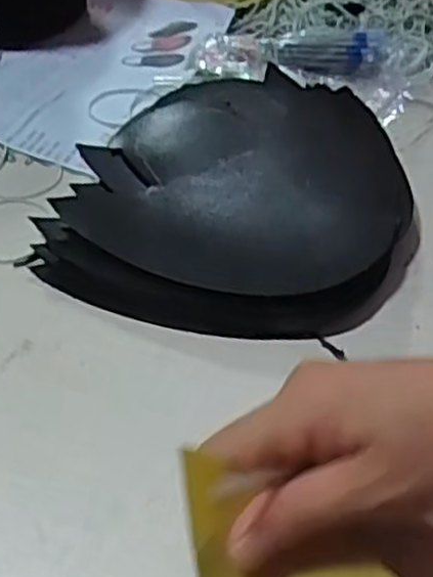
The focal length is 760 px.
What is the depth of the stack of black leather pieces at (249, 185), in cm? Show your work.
Edge pixels: (33, 219), (418, 222)
Physical size ≈ 23.8 cm
Apparent size = sqrt((418 - 33)^2 + (222 - 219)^2) = 385 px
Distance = focal length * physical size / apparent size = 760 * 23.8 / 385 = 47.0 cm
